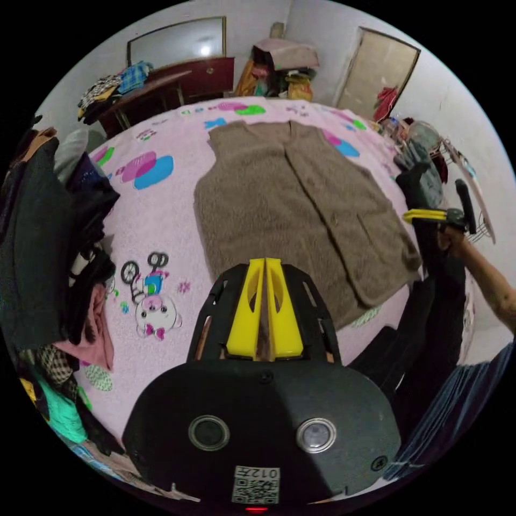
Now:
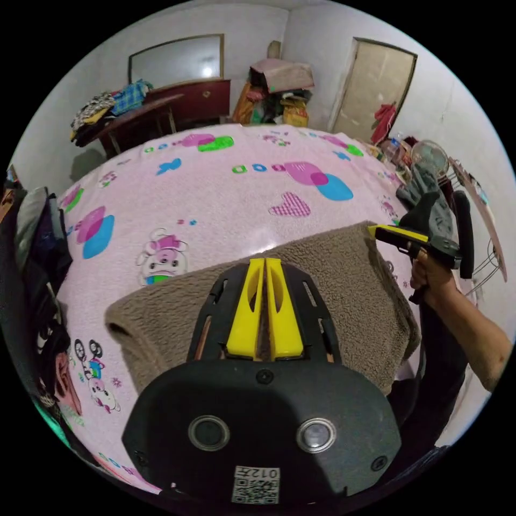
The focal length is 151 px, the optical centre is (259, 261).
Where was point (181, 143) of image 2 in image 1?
[216, 108]
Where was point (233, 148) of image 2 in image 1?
[265, 114]
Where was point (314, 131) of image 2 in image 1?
[324, 107]
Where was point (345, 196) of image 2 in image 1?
[354, 155]
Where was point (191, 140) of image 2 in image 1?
[225, 106]
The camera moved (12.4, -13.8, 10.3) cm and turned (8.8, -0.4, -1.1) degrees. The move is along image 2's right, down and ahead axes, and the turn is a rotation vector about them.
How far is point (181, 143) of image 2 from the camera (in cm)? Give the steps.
Match in image 1: (216, 108)
Lens distortion: too large to triangulate
Depth ≈ 41.1 cm
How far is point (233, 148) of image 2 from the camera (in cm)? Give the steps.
Match in image 1: (265, 114)
Lens distortion: too large to triangulate
Depth ≈ 40.7 cm
